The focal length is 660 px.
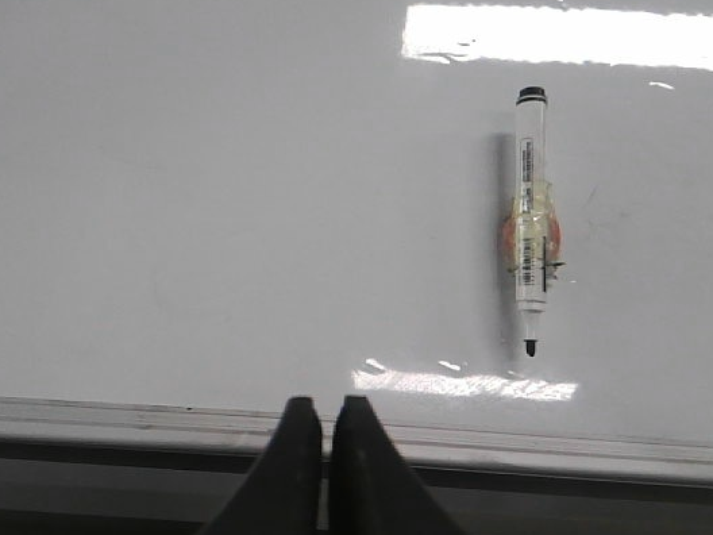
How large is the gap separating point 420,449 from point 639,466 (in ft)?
0.355

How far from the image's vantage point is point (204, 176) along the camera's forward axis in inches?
13.97

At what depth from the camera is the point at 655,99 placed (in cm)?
38.4

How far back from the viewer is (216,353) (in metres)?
0.333

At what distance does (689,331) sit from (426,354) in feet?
0.455

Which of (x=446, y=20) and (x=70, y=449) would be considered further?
(x=446, y=20)

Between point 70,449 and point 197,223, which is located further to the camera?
point 197,223

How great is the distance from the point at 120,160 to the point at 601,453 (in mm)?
291

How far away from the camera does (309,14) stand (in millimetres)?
383

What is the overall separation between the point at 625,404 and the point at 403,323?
4.70 inches

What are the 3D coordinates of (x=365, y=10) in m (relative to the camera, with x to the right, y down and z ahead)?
(0.005, -0.149, 0.385)

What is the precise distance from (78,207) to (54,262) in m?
0.032

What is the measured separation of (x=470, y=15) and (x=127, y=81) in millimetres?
199

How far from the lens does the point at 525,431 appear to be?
0.340m

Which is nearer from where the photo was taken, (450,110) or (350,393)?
(350,393)

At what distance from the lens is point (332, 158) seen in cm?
36.2

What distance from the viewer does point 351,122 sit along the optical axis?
14.50 inches

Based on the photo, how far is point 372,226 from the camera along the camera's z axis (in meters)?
0.354

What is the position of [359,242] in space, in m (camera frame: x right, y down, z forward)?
(0.002, -0.013, 0.351)

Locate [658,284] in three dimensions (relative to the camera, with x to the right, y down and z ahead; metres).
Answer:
(0.159, 0.009, 0.360)

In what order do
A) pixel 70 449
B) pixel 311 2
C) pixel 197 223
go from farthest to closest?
pixel 311 2 → pixel 197 223 → pixel 70 449

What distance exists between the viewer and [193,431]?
0.321m

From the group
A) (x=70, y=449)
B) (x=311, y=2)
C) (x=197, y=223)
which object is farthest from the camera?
(x=311, y=2)
